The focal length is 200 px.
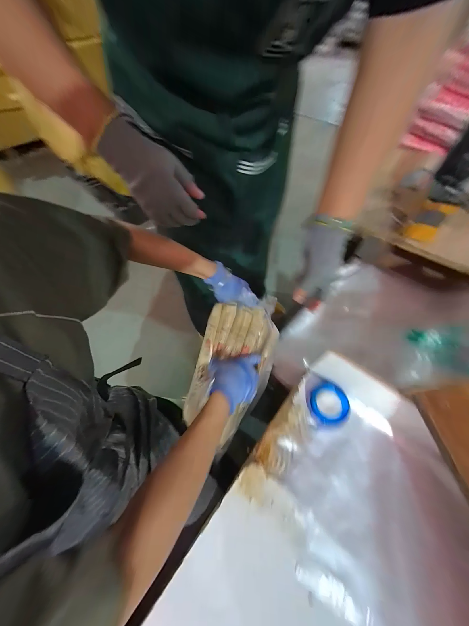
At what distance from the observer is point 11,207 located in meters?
0.195

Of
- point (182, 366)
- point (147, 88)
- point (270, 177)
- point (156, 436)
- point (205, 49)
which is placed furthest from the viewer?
point (182, 366)

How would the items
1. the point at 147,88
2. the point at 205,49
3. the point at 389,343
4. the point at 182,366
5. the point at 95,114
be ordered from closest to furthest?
the point at 205,49 < the point at 95,114 < the point at 147,88 < the point at 389,343 < the point at 182,366

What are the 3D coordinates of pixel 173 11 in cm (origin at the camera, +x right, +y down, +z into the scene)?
(-5.5, -27.0, 17.8)

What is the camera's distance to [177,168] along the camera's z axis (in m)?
0.290

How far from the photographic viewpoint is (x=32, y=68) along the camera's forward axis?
23.6 cm

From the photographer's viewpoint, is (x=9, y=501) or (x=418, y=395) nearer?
(x=9, y=501)

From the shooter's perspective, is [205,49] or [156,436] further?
[156,436]

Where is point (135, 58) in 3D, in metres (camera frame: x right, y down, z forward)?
(-0.131, -0.337, 0.262)

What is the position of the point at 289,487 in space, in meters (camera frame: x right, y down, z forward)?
(0.088, 0.279, 0.317)

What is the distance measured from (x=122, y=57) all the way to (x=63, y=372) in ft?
1.415

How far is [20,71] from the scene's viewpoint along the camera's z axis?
240 millimetres

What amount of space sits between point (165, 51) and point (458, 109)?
1680 millimetres

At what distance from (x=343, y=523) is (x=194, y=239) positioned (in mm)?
631

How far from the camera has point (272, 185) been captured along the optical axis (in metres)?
0.463

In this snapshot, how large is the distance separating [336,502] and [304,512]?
0.169 ft

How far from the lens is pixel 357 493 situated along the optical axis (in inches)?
12.00

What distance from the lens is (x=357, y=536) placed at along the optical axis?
28.0 centimetres

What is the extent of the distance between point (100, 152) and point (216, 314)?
12.26 inches

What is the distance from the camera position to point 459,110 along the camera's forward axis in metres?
1.042

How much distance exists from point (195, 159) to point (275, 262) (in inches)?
33.90

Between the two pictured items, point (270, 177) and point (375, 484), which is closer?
point (375, 484)

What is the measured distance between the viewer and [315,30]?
22.8 centimetres
